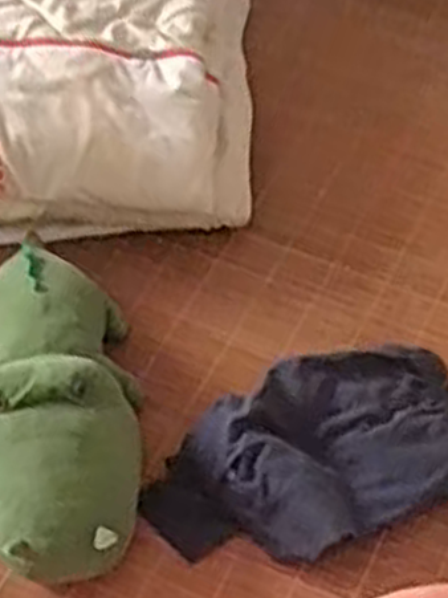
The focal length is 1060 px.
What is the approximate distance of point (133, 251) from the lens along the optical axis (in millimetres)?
1289

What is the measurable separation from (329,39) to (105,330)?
0.695 metres

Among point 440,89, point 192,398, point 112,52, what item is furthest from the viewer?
point 440,89

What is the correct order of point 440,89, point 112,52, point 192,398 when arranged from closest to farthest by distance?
point 192,398 → point 112,52 → point 440,89

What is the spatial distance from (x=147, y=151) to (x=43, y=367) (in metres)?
0.313

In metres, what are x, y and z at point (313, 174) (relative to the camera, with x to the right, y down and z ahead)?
(0.112, -0.153, 1.368)

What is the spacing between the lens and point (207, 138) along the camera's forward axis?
123.9cm

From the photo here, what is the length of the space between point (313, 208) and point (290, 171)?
0.214 ft

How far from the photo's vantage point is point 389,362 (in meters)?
1.122

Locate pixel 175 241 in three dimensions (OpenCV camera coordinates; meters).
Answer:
(-0.059, -0.067, 1.303)

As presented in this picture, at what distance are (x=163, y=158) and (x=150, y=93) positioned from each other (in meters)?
0.085

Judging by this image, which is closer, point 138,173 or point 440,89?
point 138,173

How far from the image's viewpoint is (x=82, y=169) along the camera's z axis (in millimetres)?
1202

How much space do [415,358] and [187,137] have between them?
13.87 inches

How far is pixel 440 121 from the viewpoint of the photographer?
150.8 centimetres

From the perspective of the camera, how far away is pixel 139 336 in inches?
47.11

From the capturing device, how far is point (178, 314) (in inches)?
48.30

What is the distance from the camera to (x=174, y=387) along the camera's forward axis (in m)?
1.145

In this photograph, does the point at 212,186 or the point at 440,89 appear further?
the point at 440,89

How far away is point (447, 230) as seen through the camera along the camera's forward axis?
4.324ft

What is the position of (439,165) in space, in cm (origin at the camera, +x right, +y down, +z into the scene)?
(28.0, -17.1, 142.8)

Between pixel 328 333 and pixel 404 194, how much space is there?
0.841 ft
